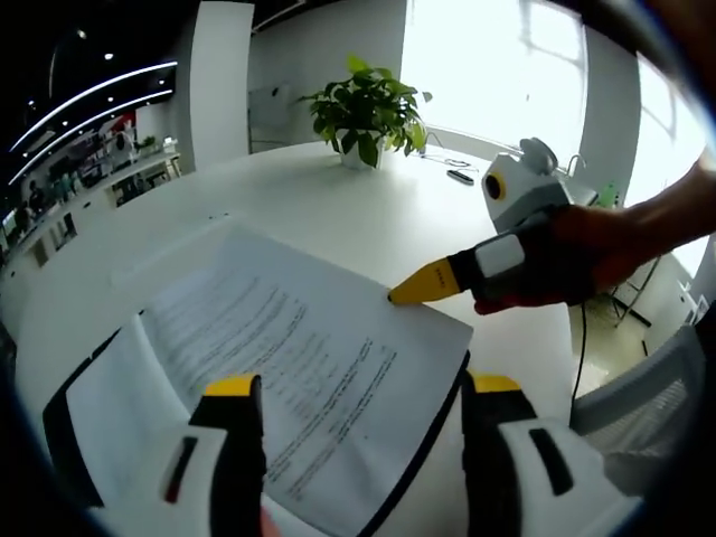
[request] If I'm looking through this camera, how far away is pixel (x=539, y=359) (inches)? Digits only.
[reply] 7.3
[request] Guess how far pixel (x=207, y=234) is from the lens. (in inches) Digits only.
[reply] 13.2
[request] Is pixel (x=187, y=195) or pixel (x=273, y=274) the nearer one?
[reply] pixel (x=273, y=274)
